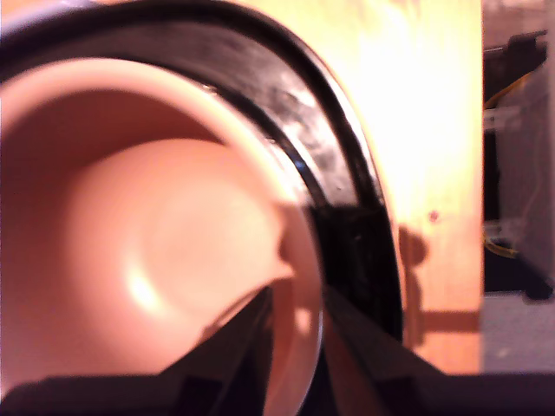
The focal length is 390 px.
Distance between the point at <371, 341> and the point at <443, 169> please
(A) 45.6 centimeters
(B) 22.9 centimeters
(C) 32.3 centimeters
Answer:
B
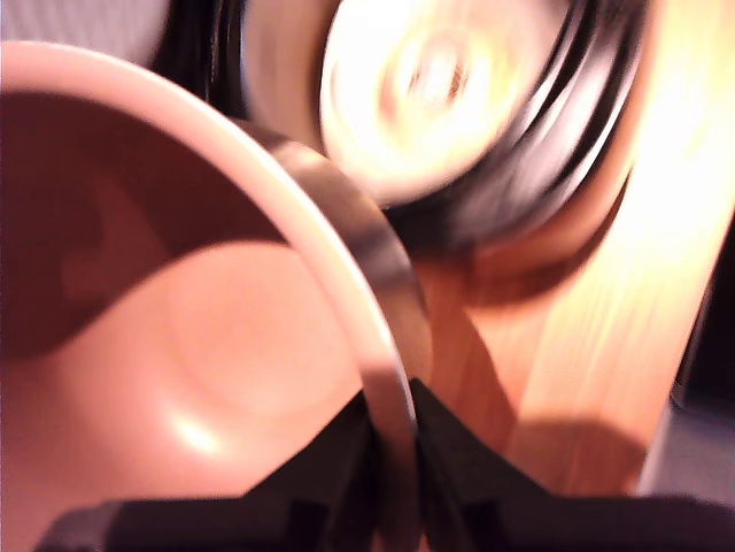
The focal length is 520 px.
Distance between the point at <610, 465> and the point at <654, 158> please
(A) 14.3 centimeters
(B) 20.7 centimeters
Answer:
B
